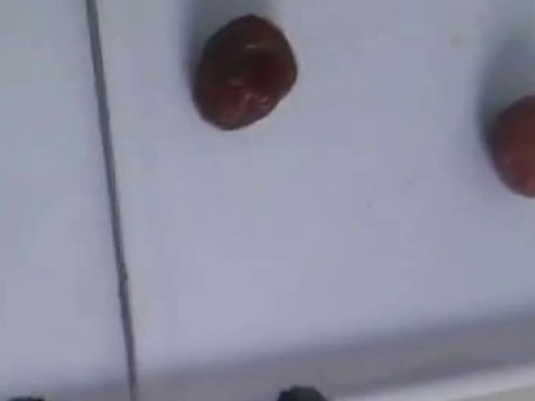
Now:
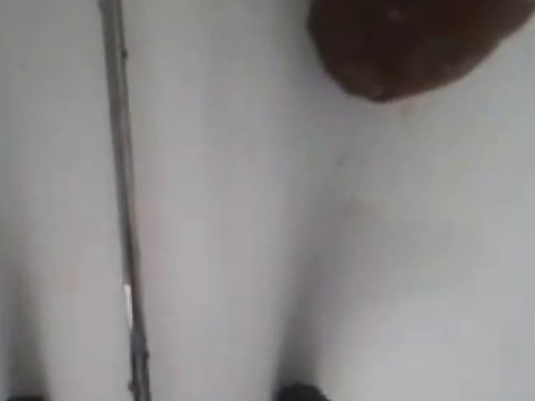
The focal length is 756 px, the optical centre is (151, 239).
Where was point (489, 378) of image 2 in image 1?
[305, 308]
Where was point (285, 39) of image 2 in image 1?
[174, 125]
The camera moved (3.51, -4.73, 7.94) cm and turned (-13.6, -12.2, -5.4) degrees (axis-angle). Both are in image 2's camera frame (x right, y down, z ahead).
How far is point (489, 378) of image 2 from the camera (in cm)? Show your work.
Match in image 1: (305, 308)
Lens distortion: small
Corrected for the turn = (305, 308) rotated by (13.6, 12.2, 5.4) degrees = (486, 149)
Disparity in y = 149 - 378 = -229 px
Pixels from centre = 149 - 239 = -90 px
Depth = (focal length * move down - pixels from centre * move ahead) / disparity = (756 * (-4.73) - (-90) * 7.94) / (-229) = (-3575.88 - (-714.6)) / (-229) = -2861.28 / (-229) = 12.5 cm
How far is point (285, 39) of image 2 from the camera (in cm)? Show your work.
Match in image 1: (174, 125)
Lens distortion: small
Corrected for the turn = (174, 125) rotated by (13.6, 12.2, 5.4) degrees = (368, -66)
Disparity in y = -66 - 39 = -105 px
Pixels from centre = -66 - 239 = -305 px
Depth = (focal length * move down - pixels from centre * move ahead) / disparity = (756 * (-4.73) - (-305) * 7.94) / (-105) = (-3575.88 - (-2421.7)) / (-105) = -1154.18 / (-105) = 11.0 cm
